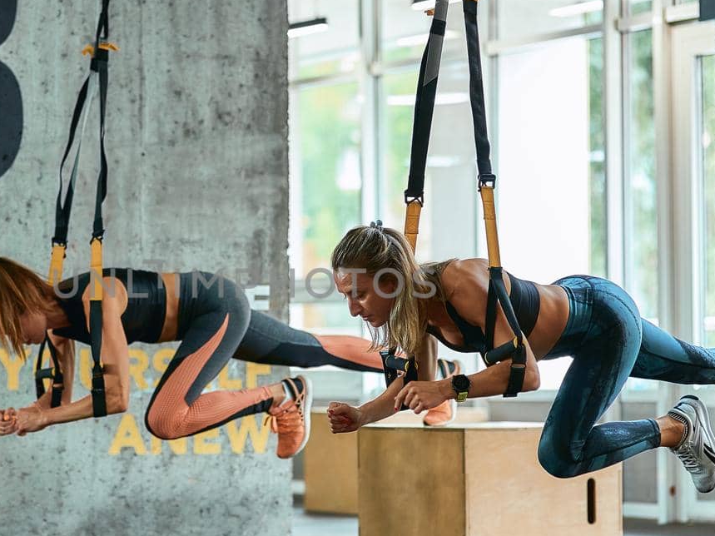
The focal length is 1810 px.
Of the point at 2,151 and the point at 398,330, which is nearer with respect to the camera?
the point at 398,330

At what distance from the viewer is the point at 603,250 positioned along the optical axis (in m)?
14.0

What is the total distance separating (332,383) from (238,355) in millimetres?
8722

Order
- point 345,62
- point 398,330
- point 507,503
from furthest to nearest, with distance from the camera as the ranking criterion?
point 345,62
point 507,503
point 398,330

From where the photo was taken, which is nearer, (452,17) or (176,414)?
(176,414)

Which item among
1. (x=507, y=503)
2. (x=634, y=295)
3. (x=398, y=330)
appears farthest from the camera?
(x=634, y=295)

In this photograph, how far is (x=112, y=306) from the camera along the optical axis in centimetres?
686

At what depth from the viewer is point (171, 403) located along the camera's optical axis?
7028 mm

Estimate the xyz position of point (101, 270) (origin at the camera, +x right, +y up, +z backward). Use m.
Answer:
(-0.93, -0.01, -6.52)

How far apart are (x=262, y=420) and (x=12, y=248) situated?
5.62 ft

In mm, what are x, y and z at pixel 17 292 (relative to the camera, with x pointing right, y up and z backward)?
(-1251, -90, -6609)

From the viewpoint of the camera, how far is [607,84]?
13751 millimetres

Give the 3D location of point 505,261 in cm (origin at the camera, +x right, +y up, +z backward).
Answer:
(122, 5, -1500)

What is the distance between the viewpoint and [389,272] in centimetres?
556

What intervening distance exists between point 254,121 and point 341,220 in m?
6.62

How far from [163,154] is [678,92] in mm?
4987

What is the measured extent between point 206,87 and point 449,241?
588cm

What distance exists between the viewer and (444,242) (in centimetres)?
1550

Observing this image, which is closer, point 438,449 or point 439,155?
point 438,449

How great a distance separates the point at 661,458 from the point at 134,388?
5.01m

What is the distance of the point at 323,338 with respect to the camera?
7583 millimetres

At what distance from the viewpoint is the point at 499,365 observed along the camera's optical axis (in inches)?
214

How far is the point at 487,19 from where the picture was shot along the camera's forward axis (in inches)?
585
